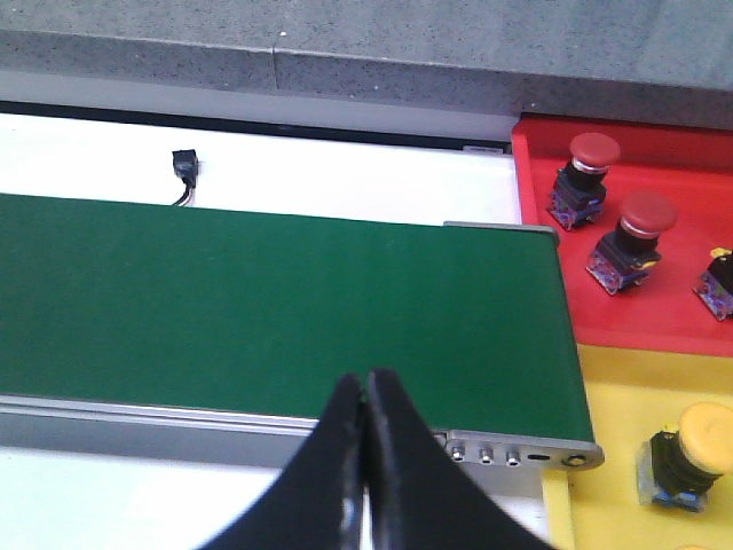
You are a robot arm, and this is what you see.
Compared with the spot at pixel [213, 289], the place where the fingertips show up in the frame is lower.
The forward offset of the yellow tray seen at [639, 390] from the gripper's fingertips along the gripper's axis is 23.3 cm.
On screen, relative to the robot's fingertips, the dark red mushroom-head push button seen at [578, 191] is higher.
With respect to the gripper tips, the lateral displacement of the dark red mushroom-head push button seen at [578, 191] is 16.8 cm right.
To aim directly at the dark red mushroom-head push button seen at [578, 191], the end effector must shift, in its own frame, down.
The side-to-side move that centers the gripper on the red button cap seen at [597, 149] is 17.3 cm right.
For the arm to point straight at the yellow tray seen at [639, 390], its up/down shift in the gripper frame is 14.5 cm down.
